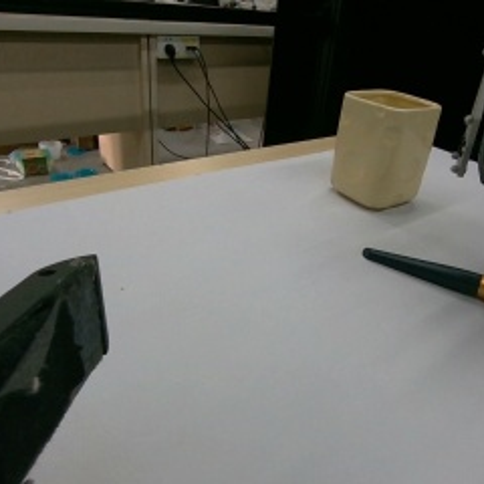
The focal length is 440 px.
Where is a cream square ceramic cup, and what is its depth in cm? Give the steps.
Pixel: (388, 119)
Opposite edges: (336, 138), (426, 160)
Apparent size = √((426 - 336)² + (160 - 138)²) = 93 px
Physical size ≈ 9.7 cm
Distance from the camera = focal length × physical size / apparent size = 440 × 9.7 / 93 = 45.9 cm
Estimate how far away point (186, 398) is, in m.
0.28
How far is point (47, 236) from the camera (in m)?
0.42
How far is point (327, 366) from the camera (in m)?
0.28
